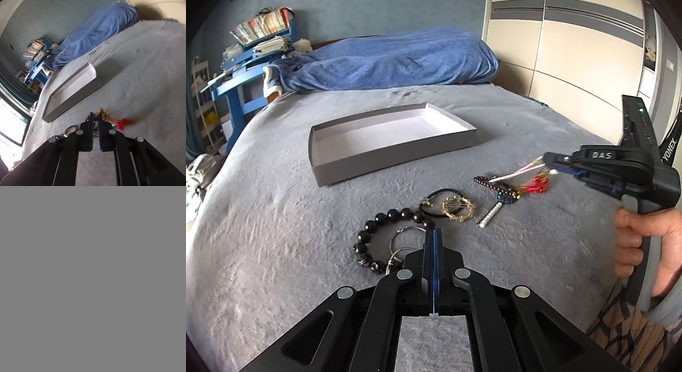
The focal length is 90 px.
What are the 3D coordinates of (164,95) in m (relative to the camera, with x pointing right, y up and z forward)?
(0.138, -0.005, 0.130)

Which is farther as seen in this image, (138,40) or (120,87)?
(138,40)

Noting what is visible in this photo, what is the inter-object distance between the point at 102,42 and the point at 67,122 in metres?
0.86

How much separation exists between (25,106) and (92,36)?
1.99m

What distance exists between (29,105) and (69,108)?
1993 millimetres

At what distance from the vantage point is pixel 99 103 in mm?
235

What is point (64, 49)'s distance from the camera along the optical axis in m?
1.01

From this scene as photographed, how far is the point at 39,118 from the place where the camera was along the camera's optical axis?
0.45 meters

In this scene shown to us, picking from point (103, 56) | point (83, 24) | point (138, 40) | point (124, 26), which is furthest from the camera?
point (83, 24)

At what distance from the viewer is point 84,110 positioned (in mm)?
255

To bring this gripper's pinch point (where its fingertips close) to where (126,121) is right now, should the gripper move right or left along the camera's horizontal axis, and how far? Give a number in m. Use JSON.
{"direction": "right", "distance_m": 0.061}

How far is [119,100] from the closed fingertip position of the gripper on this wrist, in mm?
94

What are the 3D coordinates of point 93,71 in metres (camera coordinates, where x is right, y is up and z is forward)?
(0.002, 0.095, 0.387)

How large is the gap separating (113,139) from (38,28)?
219.3 centimetres

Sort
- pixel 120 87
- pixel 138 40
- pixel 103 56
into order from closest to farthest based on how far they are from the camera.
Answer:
pixel 120 87 < pixel 138 40 < pixel 103 56

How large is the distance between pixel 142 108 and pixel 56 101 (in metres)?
0.42

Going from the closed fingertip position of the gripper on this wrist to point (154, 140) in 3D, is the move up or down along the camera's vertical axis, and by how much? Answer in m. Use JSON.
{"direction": "down", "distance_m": 0.034}

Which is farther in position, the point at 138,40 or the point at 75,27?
the point at 75,27

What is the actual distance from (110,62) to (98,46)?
49.1 centimetres

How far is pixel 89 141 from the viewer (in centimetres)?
7.3

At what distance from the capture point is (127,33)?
53.9 cm

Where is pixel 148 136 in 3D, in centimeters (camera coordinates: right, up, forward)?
(8.8, -6.8, 10.8)

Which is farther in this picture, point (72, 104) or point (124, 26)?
point (124, 26)

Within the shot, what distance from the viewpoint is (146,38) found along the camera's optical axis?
12.13 inches

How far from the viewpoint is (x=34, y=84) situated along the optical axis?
2015 mm

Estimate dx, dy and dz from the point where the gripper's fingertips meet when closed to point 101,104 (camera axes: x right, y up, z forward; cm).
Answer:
(1.9, 0.7, 9.9)

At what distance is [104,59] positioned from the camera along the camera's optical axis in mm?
419
